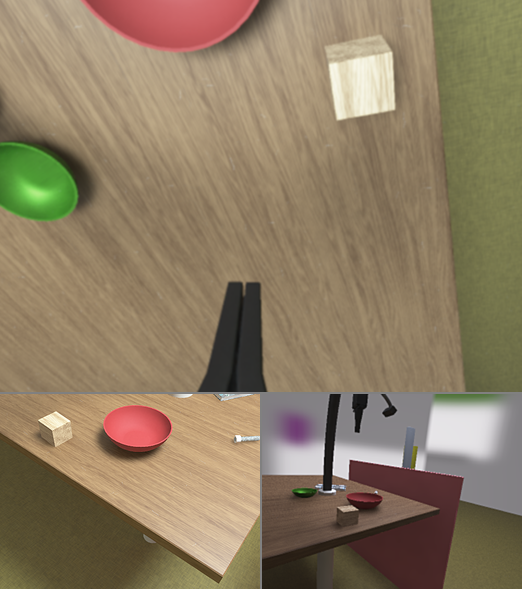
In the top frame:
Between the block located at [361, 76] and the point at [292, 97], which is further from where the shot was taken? The point at [292, 97].
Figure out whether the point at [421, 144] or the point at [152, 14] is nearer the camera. The point at [152, 14].
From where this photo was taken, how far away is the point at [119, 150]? 0.455 m.
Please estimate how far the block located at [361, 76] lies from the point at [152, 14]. 0.189 m.
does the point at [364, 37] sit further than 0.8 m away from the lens Nope.
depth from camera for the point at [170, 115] 0.423 m.
